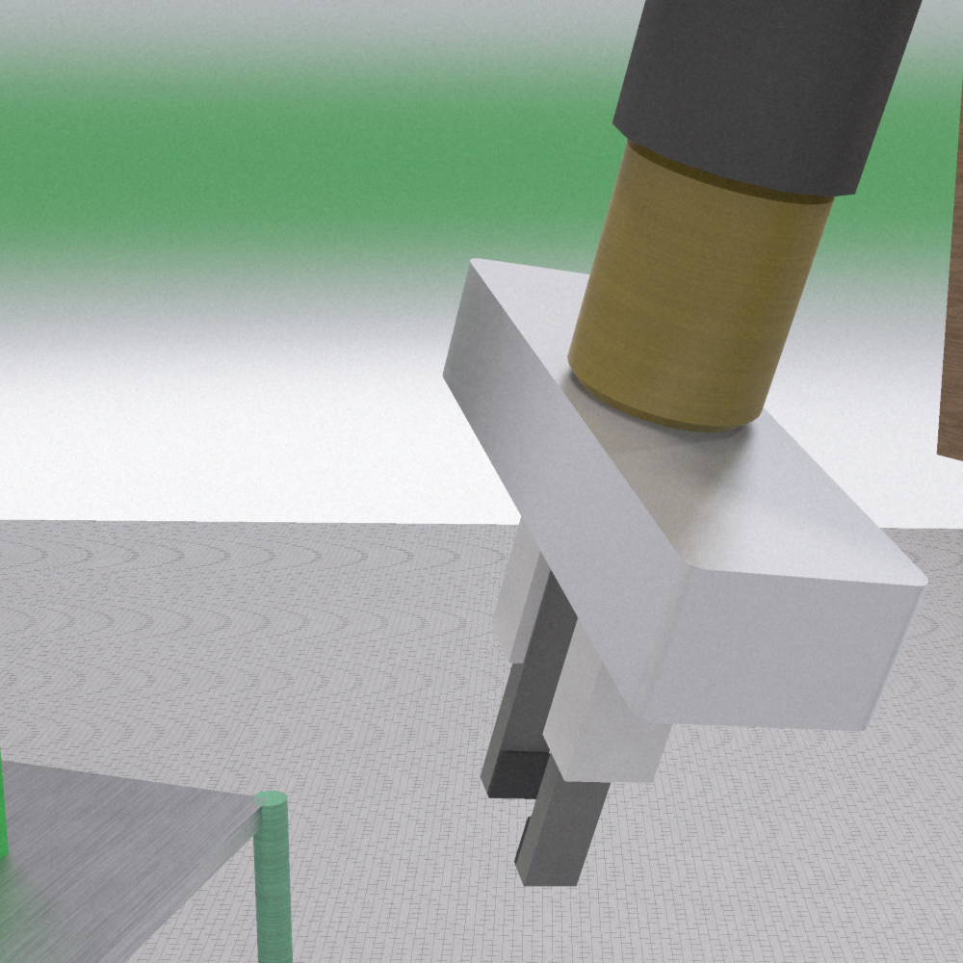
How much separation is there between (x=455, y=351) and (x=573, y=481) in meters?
0.094

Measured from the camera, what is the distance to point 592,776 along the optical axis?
1.130ft

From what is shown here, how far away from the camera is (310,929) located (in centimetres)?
237.7

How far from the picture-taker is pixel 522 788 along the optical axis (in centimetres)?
40.0

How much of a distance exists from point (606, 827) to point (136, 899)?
2175mm

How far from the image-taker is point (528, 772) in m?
0.398

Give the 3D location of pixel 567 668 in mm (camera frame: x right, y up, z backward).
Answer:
(20, -43, -347)

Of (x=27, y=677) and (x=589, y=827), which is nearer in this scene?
(x=589, y=827)

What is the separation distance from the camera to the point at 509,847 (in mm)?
2646

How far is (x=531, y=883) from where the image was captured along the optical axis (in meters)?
0.371

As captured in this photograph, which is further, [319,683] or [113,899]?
[319,683]

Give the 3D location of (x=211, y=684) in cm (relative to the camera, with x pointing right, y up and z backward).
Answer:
(-61.3, -46.0, -342.5)

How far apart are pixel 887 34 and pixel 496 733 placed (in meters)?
0.202

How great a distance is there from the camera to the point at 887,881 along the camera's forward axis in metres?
2.527

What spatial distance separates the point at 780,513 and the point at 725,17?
0.095 meters

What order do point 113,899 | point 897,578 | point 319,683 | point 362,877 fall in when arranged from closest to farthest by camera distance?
point 897,578 → point 113,899 → point 362,877 → point 319,683

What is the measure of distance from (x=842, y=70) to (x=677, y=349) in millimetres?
63

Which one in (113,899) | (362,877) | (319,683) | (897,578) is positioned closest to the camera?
(897,578)

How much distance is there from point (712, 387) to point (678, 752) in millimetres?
2814

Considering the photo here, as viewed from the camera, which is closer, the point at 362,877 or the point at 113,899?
the point at 113,899

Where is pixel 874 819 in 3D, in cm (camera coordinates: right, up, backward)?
(71.8, -61.6, -275.5)

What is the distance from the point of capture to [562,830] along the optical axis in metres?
0.365

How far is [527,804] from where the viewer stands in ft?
9.237
